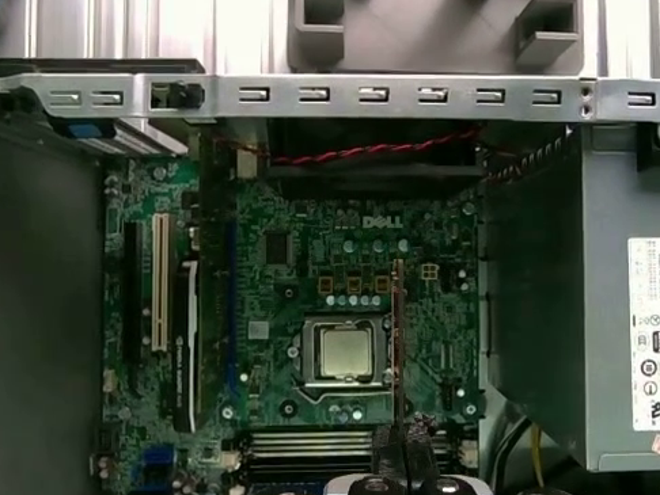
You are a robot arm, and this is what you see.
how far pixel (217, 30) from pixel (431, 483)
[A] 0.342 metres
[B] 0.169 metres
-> A
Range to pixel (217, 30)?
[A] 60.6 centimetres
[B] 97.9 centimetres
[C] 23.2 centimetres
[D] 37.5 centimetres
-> D
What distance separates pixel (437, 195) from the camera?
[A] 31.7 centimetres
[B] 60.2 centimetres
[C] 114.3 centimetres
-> A
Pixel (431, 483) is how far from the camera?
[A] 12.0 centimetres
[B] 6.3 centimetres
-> A
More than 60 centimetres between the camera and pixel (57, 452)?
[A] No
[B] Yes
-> A
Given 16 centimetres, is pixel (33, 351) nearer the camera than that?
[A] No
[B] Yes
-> A
